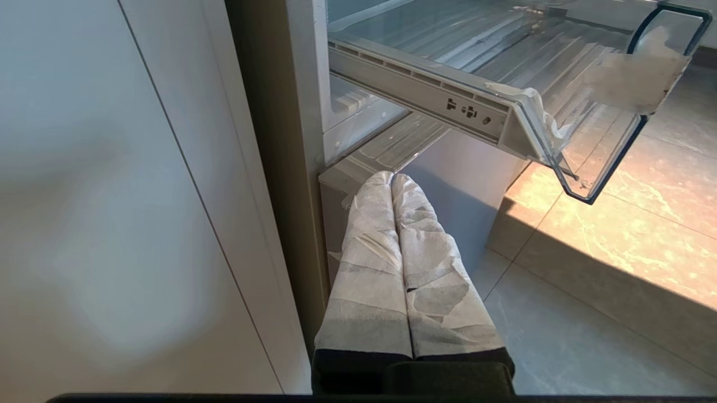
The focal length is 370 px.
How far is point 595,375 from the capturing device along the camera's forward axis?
3.316ft

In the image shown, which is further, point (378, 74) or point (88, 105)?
point (378, 74)

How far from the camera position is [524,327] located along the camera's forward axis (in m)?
1.108

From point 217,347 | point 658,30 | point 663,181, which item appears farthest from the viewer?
point 663,181

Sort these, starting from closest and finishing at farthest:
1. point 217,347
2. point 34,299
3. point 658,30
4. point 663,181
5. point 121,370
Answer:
point 658,30, point 34,299, point 121,370, point 217,347, point 663,181

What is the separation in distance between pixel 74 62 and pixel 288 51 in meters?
0.144

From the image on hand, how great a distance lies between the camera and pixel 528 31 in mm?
605

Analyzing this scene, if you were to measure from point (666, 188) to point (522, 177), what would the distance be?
59.9 cm

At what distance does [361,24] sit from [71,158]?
0.317 m

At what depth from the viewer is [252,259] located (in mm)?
421

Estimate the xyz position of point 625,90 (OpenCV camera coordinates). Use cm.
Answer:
(16.5, -6.8, 22.2)

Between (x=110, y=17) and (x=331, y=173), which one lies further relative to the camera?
(x=331, y=173)

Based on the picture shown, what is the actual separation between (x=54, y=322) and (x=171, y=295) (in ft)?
0.298

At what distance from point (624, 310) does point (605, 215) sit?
43.0 cm

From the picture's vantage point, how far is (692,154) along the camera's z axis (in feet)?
5.590

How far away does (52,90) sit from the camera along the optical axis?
8.19 inches

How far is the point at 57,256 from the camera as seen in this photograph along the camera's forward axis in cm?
25.4

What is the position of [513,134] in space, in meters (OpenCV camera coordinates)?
(0.126, -0.055, 0.291)

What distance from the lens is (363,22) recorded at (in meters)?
0.428

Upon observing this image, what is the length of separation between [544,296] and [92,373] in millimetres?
1219

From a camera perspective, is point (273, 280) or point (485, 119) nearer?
point (485, 119)

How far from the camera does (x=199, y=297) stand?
0.382m

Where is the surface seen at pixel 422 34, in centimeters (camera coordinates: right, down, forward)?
(9.3, -23.2, 50.8)
